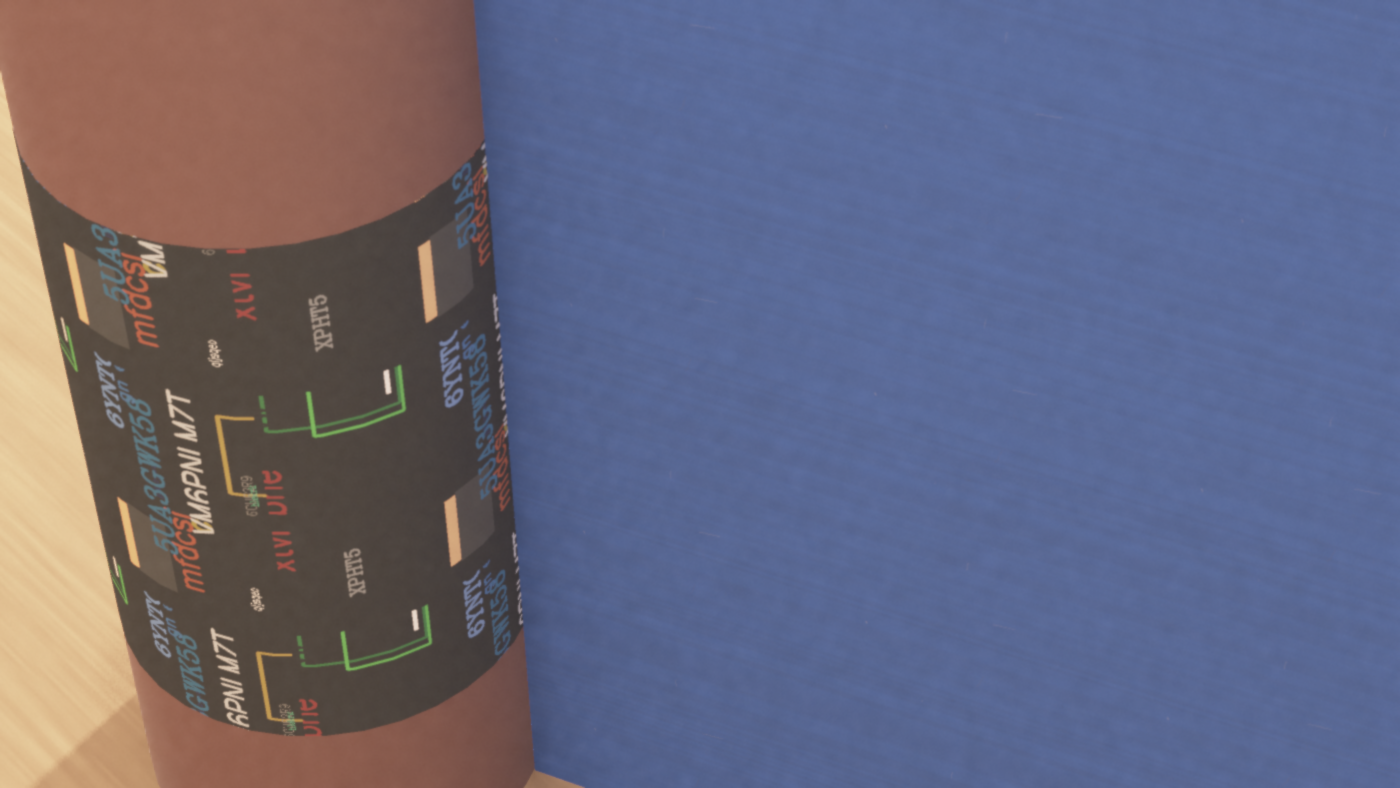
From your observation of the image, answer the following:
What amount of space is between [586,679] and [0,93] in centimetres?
26.2

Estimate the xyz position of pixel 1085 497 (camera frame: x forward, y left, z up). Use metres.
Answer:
(0.442, -0.058, -0.016)

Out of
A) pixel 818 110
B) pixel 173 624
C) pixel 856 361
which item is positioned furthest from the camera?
pixel 173 624

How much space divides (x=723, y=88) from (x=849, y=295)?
0.038 meters

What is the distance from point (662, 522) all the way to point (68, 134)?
12.1cm

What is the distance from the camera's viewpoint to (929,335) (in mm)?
434

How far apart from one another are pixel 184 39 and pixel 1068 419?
13.9 centimetres

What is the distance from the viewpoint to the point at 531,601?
0.516 m

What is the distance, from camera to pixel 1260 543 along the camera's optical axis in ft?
1.419

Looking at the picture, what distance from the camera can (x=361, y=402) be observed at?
454 millimetres

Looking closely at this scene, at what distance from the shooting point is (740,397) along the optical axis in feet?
1.507

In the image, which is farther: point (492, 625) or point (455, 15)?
point (492, 625)

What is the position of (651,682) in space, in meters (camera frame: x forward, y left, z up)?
(0.517, 0.009, -0.051)

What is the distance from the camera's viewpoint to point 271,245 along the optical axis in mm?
429

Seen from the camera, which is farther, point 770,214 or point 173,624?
point 173,624

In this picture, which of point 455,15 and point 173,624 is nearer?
point 455,15

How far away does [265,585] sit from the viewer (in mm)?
478

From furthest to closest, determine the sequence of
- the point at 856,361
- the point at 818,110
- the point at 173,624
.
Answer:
the point at 173,624 → the point at 856,361 → the point at 818,110

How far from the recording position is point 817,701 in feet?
1.642

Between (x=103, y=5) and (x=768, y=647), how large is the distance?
163 mm

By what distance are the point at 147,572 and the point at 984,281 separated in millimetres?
156

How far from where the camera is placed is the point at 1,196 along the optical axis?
0.674m

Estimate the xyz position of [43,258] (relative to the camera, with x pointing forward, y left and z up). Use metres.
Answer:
(0.458, 0.103, 0.021)
